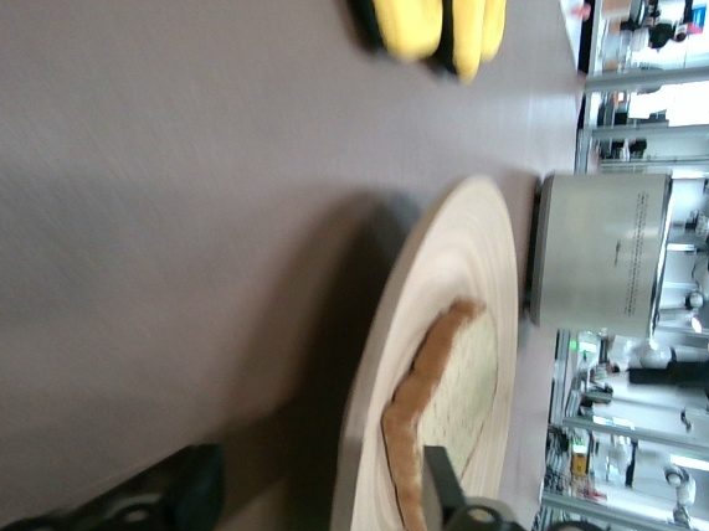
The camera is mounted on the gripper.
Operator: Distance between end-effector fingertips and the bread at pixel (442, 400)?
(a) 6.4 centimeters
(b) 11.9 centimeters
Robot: (b) 11.9 centimeters
